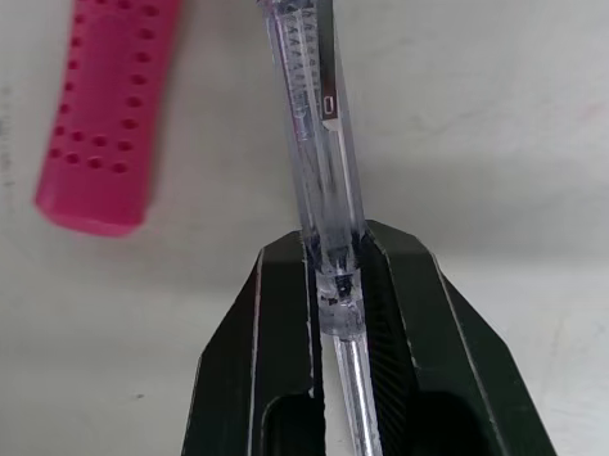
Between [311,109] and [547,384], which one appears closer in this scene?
[311,109]

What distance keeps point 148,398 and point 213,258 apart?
0.134ft

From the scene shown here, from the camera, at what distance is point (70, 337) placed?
12.5 cm

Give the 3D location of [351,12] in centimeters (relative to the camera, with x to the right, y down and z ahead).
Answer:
(1.0, -4.5, 10.2)

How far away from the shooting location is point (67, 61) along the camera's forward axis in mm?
104

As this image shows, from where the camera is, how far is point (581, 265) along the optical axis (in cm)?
10.8

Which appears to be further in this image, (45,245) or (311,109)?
(45,245)

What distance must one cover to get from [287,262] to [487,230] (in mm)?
48

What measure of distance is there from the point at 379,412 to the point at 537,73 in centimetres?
7.4

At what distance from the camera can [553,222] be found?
0.107 metres

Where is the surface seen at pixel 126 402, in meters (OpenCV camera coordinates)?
(-0.045, 0.044, 0.126)

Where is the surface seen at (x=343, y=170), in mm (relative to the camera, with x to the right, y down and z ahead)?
(7, -11, 96)

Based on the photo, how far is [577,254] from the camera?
108mm

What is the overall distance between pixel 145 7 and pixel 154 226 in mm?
48

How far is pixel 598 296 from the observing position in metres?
0.109

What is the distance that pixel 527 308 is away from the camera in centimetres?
11.1

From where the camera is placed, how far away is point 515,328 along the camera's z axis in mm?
112

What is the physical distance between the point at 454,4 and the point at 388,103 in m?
0.024

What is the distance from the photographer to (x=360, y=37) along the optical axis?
103mm
